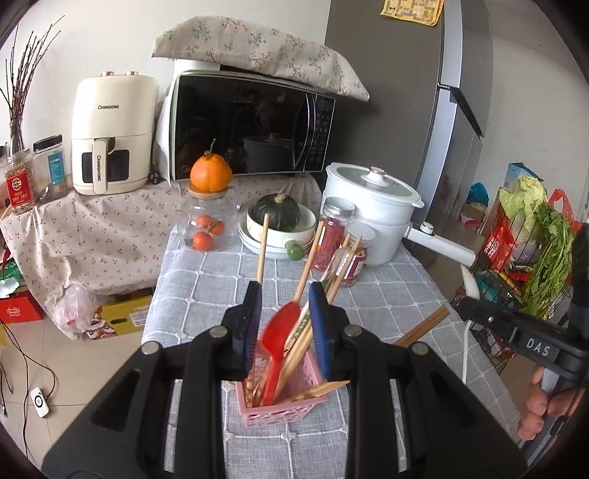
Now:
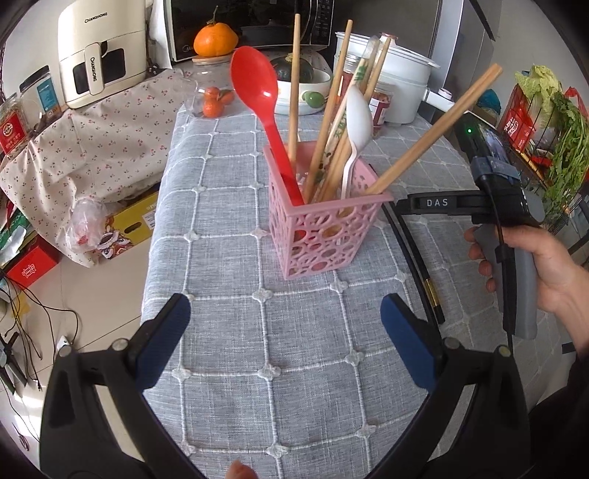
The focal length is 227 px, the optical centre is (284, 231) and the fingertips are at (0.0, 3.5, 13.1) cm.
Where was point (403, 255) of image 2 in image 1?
[352, 410]
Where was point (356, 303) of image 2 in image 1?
[301, 449]
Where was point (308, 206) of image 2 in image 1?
[258, 409]
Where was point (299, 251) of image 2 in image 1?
[254, 419]
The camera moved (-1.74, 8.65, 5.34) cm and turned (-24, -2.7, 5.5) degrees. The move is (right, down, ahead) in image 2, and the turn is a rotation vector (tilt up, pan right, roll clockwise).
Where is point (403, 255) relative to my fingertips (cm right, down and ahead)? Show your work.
In image 1: (352, 410)
Lens distortion: too large to triangulate
Estimated depth ≈ 22.8 cm
Right of the camera ≈ 13.3 cm
Down from the camera ≈ 2.6 cm
From the fingertips = (right, down, depth) - fingertips = (13.3, 2.6, 22.8) - (0.0, 3.5, 13.1) = (13.3, -0.9, 9.7) cm
Between the fingers? no
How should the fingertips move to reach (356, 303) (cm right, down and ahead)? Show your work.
In image 1: (301, 449)
Lens distortion: too large to triangulate
Estimated depth ≈ 19.3 cm
Right of the camera ≈ 6.5 cm
Down from the camera ≈ 6.6 cm
From the fingertips = (right, down, depth) - fingertips = (6.5, 6.6, 19.3) - (0.0, 3.5, 13.1) = (6.5, 3.1, 6.2) cm
Between the fingers? no
